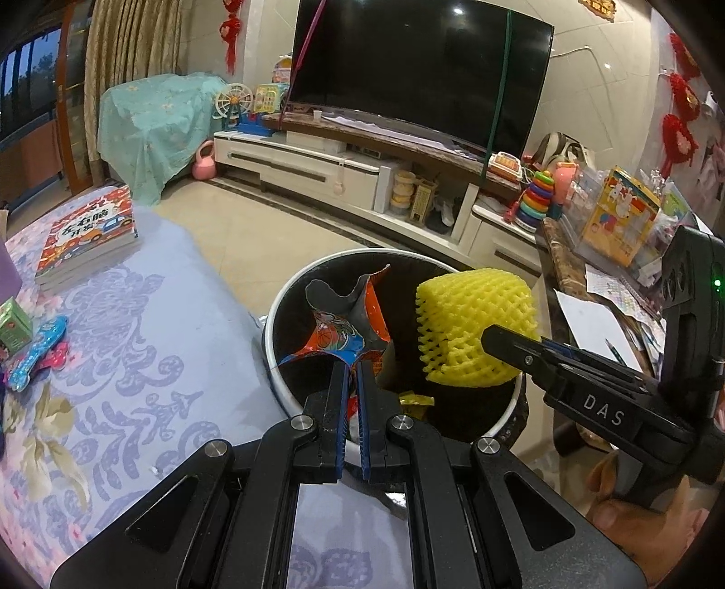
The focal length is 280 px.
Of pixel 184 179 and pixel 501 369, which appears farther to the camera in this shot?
pixel 184 179

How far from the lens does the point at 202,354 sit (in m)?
0.18

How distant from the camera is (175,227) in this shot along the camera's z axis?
30.7 centimetres

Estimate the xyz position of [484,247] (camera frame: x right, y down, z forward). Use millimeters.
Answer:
(527, -198, 987)

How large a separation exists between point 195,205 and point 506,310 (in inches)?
63.89

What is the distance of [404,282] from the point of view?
28.4cm

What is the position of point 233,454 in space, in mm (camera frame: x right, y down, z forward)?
(-32, 44, 65)

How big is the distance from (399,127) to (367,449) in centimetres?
130.9

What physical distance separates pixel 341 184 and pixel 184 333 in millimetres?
1131

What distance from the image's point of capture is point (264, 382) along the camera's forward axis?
0.17 meters

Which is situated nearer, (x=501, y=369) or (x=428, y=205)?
(x=501, y=369)

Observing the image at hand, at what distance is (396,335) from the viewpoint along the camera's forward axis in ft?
1.07

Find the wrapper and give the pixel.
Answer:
[347,324]

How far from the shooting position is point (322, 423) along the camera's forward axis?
0.259ft

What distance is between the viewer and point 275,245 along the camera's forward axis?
3.775 ft

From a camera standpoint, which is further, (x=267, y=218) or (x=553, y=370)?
(x=267, y=218)

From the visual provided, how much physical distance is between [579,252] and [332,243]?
3.084ft

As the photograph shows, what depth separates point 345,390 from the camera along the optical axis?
96 mm

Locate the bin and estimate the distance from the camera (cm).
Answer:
(272, 358), 16.9 cm
